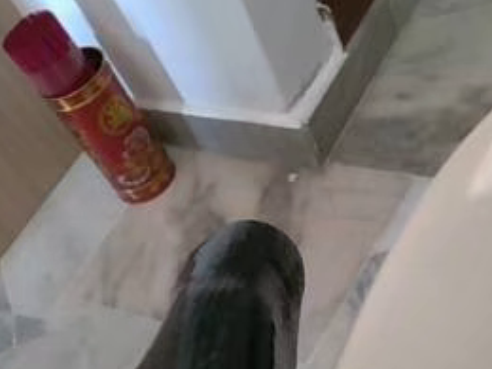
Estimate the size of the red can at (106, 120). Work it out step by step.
Actual size ~ 31.6 cm
Edge pixels: (27, 18), (162, 191)
Size in pixels = sqrt((162 - 27)**2 + (191 - 18)**2) = 219 px
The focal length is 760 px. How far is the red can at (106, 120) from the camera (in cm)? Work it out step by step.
Depth = focal length * actual size / size in pixels = 760 * 31.6 / 219 = 109.7 cm
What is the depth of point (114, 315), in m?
1.069
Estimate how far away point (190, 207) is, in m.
1.144
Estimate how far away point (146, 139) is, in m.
1.128
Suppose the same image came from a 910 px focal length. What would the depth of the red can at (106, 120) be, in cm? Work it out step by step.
Depth = focal length * actual size / size in pixels = 910 * 31.6 / 219 = 131.3 cm
